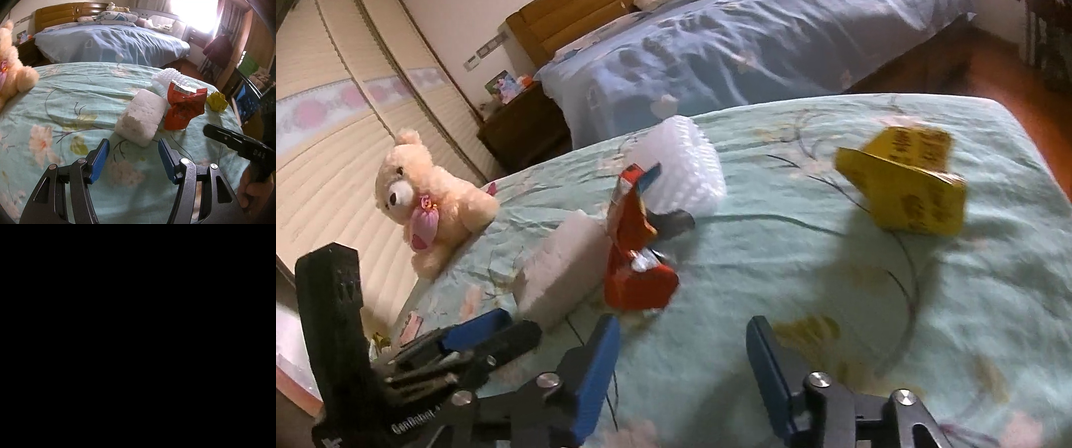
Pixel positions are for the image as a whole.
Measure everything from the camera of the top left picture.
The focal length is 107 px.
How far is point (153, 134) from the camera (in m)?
0.12
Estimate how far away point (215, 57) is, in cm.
133.9
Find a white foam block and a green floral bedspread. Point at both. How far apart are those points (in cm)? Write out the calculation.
White foam block: pixel (140, 119), depth ~ 12.5 cm
Green floral bedspread: pixel (72, 96), depth ~ 16.5 cm
Difference across the image ~ 12.0 cm
Depth difference = 16.5 - 12.5 = 4.0 cm
Distance = sqrt(difference across the image**2 + depth difference**2) = sqrt(12.0**2 + 4.0**2) = 12.6 cm
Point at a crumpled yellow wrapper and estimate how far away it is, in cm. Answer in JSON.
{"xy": [216, 101], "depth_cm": 19.5}
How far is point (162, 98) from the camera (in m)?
0.16
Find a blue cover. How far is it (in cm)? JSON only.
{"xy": [112, 43], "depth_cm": 31.7}
